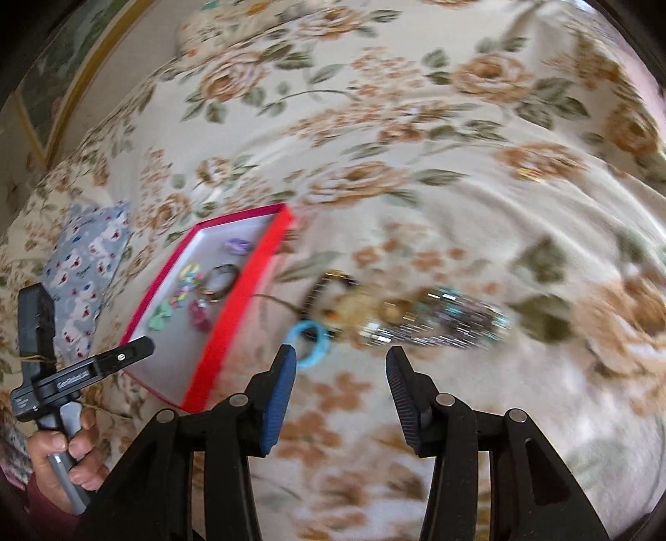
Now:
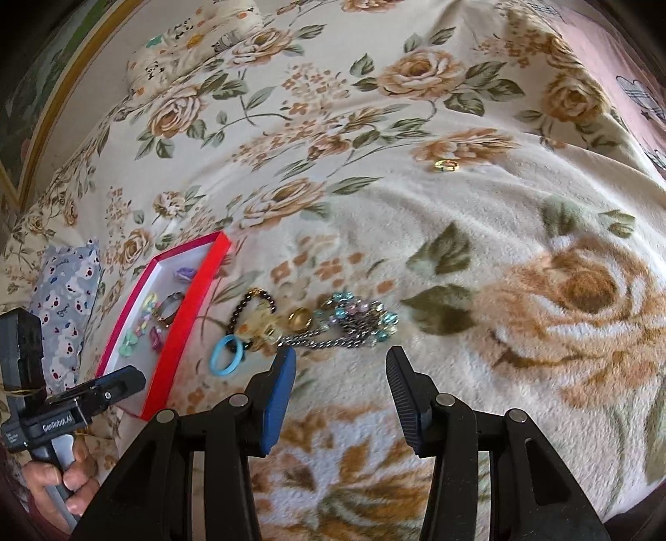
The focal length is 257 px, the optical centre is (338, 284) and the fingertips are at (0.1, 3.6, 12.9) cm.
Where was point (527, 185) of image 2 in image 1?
[603, 210]
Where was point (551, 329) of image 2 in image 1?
[627, 346]
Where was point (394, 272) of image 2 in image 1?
[497, 274]
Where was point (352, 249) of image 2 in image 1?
[449, 243]
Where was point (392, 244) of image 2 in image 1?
[491, 245]
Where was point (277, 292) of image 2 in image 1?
[364, 278]
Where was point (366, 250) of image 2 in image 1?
[465, 247]
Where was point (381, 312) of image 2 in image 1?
[494, 314]
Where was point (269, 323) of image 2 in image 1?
[365, 312]
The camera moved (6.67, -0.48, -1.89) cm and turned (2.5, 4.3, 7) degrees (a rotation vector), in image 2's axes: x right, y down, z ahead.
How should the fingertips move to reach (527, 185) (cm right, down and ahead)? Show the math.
In image 1: (603, 210)
Lens distortion: too large to triangulate
Depth by eye ≈ 19.8 cm
Right of the camera ≈ 19.6 cm
Down from the camera ≈ -10.3 cm
From the fingertips = (right, down, depth) - fingertips = (19.6, -10.3, 19.8) - (0.1, 3.6, 12.9) = (19.5, -13.9, 6.9) cm
Between the fingers? no
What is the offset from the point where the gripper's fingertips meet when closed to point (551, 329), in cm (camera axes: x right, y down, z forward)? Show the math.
In image 1: (627, 346)
Lens distortion: too large to triangulate
Depth by eye ≈ 11.7 cm
Right of the camera ≈ 13.2 cm
Down from the camera ≈ 2.8 cm
From the fingertips = (right, down, depth) - fingertips = (13.2, 2.8, 11.7) - (0.1, 3.6, 12.9) = (13.1, -0.8, -1.2) cm
Between the fingers? no
